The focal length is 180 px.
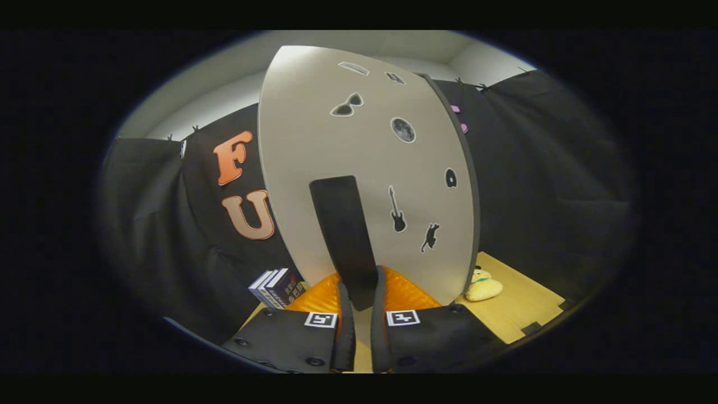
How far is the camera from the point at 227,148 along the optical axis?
759mm

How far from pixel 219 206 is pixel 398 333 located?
111.5cm

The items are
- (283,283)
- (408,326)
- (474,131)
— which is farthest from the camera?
(474,131)

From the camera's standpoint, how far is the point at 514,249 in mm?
859

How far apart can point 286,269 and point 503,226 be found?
112.0 centimetres

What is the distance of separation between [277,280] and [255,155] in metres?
0.683

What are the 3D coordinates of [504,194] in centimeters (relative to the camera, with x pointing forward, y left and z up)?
(80.5, -78.5, 9.6)

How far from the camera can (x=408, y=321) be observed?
0.069 metres

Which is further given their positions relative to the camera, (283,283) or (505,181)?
(505,181)

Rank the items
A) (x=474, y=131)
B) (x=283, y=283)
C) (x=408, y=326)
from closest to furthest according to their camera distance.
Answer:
(x=408, y=326), (x=283, y=283), (x=474, y=131)

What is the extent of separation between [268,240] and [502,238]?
1308 millimetres

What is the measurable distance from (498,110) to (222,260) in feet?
6.300

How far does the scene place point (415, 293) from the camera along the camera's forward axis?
102 millimetres

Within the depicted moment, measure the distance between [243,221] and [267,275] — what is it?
0.439 metres

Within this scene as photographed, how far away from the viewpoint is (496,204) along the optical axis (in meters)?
0.817

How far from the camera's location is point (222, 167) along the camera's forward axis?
0.773 metres

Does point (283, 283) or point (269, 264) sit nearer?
point (283, 283)

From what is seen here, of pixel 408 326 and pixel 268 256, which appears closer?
pixel 408 326

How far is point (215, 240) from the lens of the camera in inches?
30.17

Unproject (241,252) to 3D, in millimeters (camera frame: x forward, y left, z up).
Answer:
(864, 703, -283)

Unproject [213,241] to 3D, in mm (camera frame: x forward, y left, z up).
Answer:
(753, 834, -205)

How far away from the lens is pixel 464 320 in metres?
0.063

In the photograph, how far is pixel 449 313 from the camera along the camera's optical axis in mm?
71
